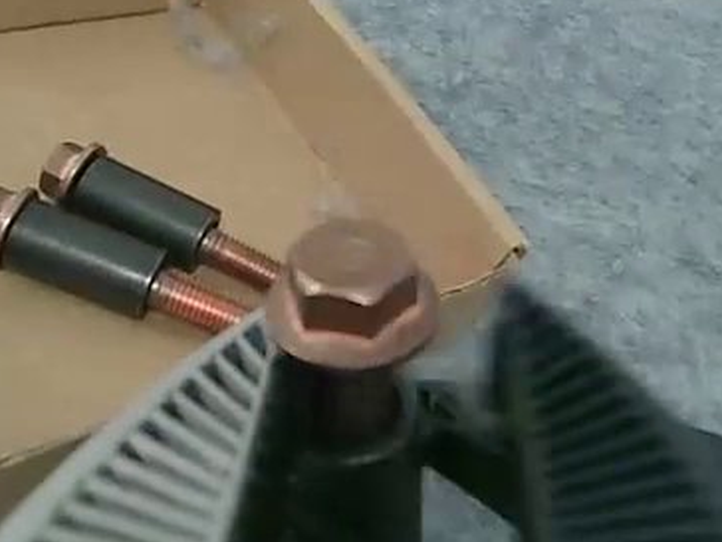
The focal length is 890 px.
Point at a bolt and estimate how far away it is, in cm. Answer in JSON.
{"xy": [88, 181], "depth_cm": 24.1}
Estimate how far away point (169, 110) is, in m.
0.302
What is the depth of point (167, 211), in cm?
24.4
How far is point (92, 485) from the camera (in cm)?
8.9
